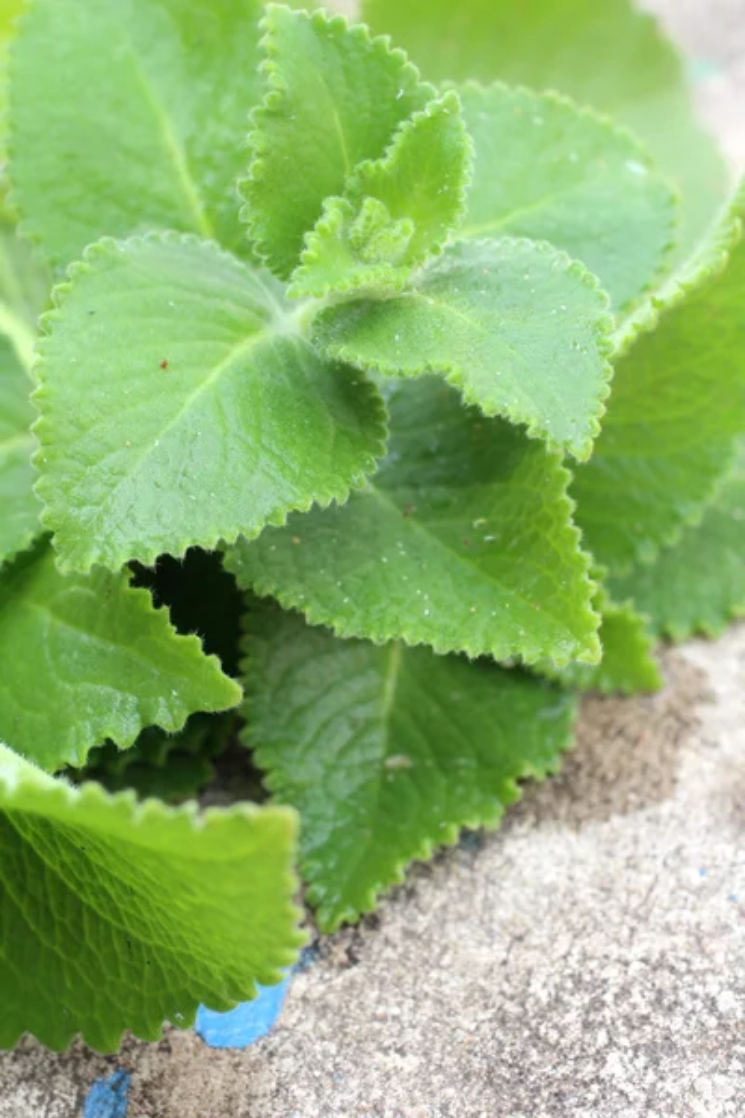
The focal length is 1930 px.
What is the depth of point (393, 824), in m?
0.373
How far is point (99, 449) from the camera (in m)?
0.325
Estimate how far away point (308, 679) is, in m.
0.384
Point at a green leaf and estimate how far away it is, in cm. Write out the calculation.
Location: (442, 543)
Endpoints: (241, 543), (576, 546)
Size in the image = sqrt((576 - 241)**2 + (546 - 543)**2) = 335 px
True size ~ 6.2 cm
Depth = focal length * true size / size in the image = 1930 * 6.2 / 335 = 35.7 cm
